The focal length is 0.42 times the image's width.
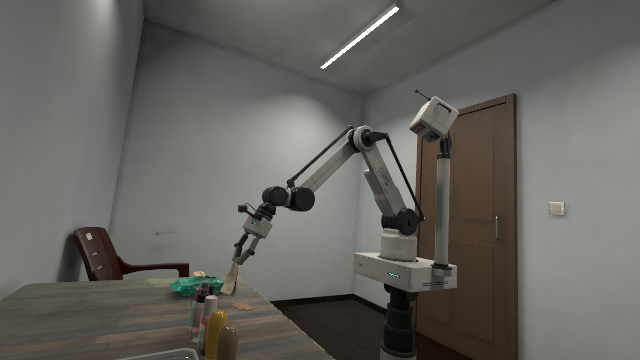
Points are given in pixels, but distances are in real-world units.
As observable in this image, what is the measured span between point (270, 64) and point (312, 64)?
481mm

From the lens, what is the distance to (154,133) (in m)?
2.570

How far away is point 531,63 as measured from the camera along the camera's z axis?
212.8 centimetres

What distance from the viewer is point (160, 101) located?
2612mm

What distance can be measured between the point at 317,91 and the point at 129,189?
7.452 ft

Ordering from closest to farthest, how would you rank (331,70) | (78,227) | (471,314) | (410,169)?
1. (78,227)
2. (471,314)
3. (410,169)
4. (331,70)

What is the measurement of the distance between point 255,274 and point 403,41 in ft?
8.989

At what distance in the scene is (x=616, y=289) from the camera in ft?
5.232

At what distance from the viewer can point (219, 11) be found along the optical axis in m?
2.426

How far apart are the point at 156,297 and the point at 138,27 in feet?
8.069

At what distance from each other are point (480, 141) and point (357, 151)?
1625mm

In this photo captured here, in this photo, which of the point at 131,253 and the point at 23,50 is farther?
the point at 131,253

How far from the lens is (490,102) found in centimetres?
231.5

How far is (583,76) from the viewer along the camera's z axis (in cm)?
184.8

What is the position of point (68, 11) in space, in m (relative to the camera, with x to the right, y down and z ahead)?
(-0.905, -0.606, 1.009)

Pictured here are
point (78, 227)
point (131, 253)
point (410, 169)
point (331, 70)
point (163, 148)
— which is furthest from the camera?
point (331, 70)

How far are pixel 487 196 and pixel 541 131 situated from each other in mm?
588

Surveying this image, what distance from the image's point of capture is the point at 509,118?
2170mm

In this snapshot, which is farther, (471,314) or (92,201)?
(471,314)

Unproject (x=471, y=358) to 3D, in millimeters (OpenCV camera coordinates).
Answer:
(1186, 1398, 2197)

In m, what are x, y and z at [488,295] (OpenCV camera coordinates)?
(1.286, 0.882, 2.142)

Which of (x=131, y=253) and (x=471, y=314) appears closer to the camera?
(x=471, y=314)

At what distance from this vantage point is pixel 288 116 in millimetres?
3269
